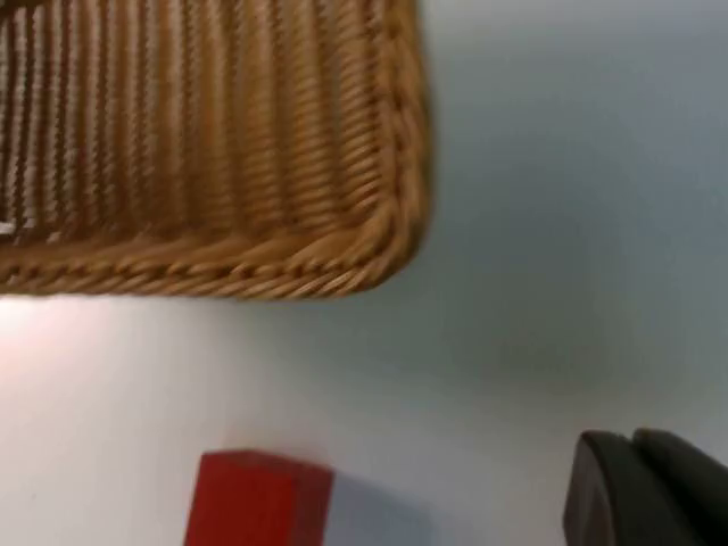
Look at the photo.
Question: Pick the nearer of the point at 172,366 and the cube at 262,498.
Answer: cube at 262,498

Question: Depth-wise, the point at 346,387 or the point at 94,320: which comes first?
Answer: point at 346,387

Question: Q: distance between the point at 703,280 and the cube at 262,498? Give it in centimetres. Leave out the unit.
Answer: 23.0

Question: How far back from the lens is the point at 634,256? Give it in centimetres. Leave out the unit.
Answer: 33.8

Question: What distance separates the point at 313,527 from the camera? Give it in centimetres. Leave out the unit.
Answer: 34.2

